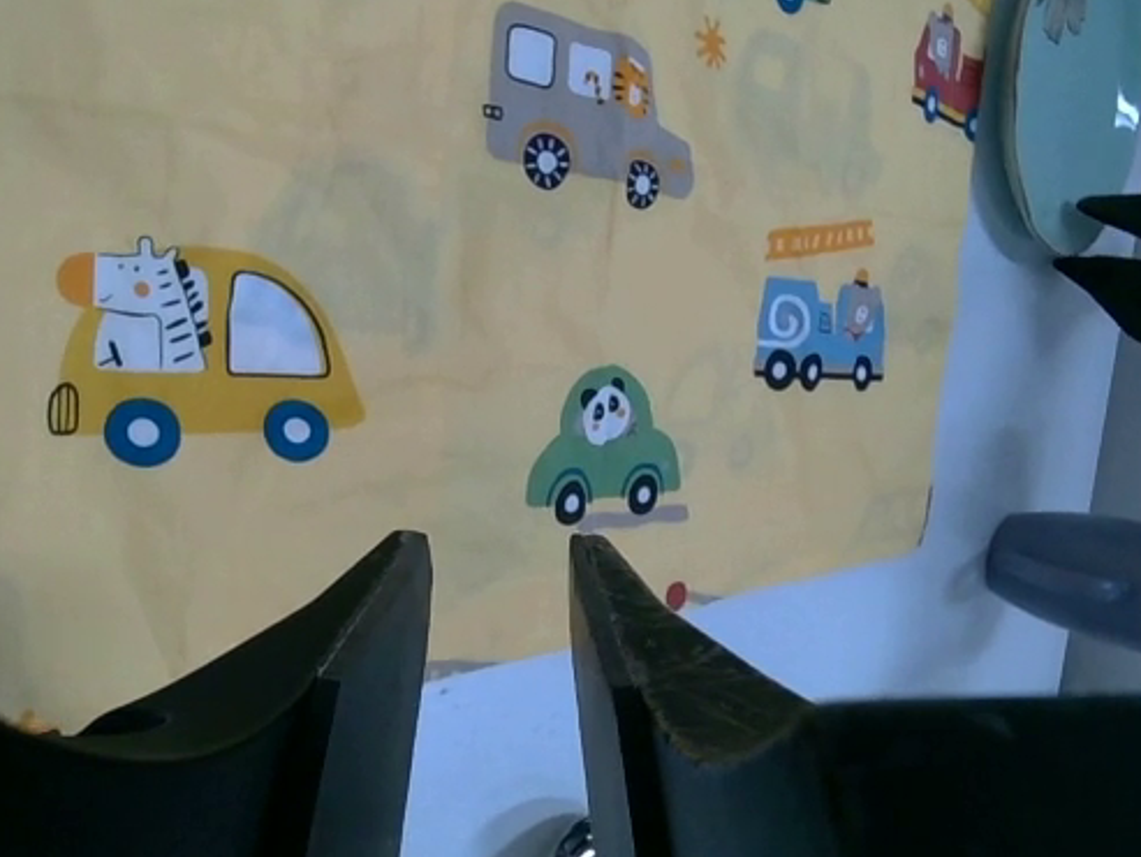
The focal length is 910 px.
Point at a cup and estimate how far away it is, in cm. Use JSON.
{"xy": [1091, 573], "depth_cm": 54.8}
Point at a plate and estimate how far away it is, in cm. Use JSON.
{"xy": [1072, 79], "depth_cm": 56.7}
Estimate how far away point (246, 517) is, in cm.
26.3
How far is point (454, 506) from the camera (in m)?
0.311
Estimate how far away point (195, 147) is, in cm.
23.6
